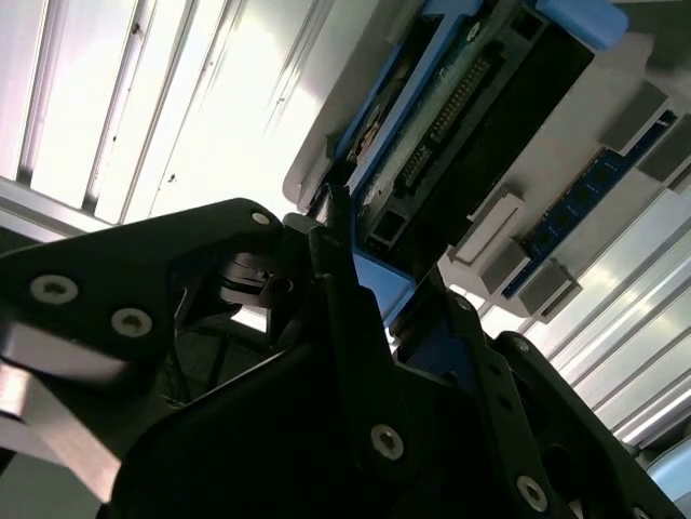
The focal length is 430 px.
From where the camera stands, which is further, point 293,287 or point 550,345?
point 550,345

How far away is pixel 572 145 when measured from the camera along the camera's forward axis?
25.4cm

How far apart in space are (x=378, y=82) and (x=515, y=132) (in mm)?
143

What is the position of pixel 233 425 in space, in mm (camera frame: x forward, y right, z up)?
(64, -17, -25)

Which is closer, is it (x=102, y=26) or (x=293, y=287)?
(x=293, y=287)

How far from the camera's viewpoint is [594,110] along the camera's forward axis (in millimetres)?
243

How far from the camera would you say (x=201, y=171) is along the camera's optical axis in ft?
0.876

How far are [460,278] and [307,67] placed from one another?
0.555 ft

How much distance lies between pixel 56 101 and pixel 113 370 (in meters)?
0.249

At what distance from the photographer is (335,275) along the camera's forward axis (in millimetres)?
100

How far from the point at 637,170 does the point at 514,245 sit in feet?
0.280

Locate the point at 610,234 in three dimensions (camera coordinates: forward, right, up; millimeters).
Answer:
(289, 182, 16)

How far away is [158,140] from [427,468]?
0.814ft

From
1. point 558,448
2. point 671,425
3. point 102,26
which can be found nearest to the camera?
point 558,448

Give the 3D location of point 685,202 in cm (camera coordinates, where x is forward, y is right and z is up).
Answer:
(28.2, 22.8, 3.7)

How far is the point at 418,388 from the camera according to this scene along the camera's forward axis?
86mm

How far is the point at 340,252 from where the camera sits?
111 millimetres

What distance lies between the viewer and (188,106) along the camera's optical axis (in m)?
0.247

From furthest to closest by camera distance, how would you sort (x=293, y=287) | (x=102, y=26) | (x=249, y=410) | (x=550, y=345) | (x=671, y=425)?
(x=671, y=425) > (x=550, y=345) > (x=102, y=26) > (x=293, y=287) > (x=249, y=410)

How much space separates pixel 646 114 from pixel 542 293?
0.402 feet

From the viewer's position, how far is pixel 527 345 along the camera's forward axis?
0.387ft

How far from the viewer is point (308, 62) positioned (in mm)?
236

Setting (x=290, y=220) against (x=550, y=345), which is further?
(x=550, y=345)
